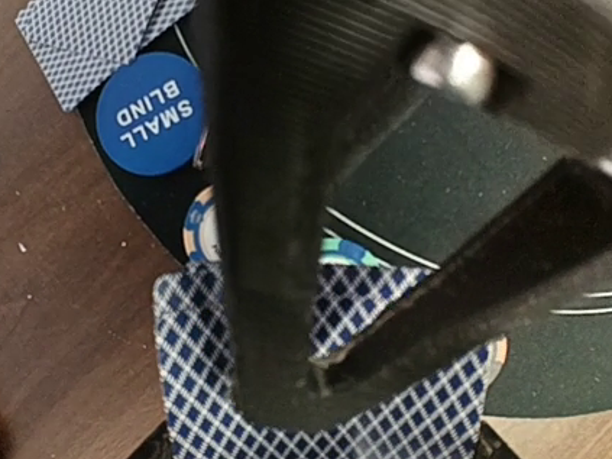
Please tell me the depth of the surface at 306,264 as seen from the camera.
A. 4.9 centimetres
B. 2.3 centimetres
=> A
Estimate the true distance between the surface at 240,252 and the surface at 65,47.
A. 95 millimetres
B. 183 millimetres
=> B
